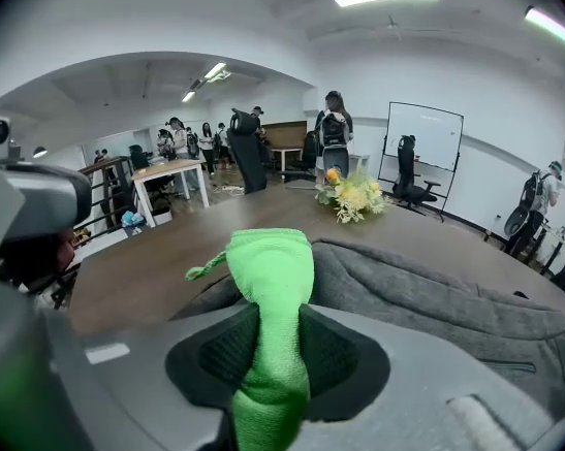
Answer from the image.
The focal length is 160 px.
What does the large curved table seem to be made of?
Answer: The table seems to be made of wood or a wood-look board.
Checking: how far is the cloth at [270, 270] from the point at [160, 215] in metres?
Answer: about 2.00 m
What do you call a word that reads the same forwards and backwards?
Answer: A word that reads the same both ways is called a palindrome.
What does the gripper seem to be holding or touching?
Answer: A bright green cloth-like item
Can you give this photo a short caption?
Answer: People in a bright, white-walled workspace
